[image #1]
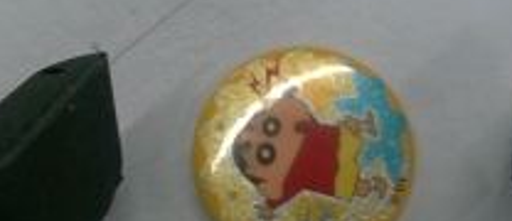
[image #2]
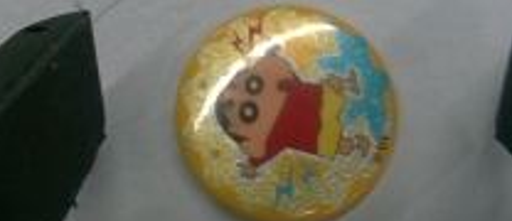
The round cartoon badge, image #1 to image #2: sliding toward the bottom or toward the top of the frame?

toward the top

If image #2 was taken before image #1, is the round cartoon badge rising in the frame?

no

